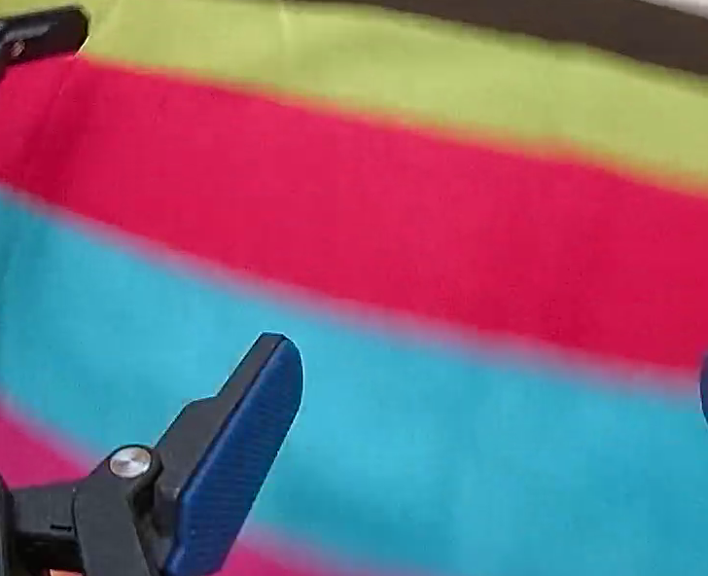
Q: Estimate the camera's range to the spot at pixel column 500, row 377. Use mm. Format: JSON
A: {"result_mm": 157}
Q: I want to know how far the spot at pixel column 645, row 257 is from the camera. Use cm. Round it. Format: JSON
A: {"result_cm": 16}
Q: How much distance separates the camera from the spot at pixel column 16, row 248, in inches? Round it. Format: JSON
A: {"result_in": 8}
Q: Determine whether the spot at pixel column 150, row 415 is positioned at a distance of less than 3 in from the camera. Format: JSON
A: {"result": false}
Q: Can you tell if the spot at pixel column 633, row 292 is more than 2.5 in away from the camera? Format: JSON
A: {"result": true}
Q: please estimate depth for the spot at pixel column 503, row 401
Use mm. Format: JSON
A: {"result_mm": 154}
